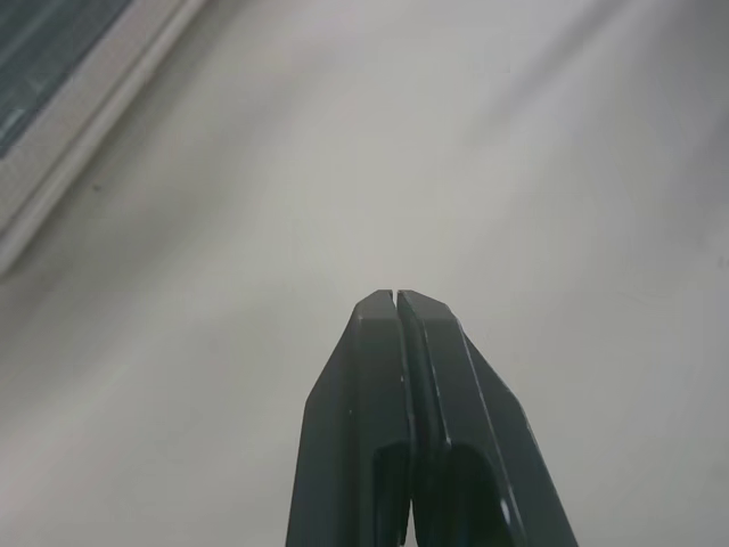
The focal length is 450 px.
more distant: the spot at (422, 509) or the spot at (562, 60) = The spot at (562, 60)
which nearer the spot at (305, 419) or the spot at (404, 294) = The spot at (305, 419)
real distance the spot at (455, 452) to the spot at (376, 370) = 1.6 centimetres
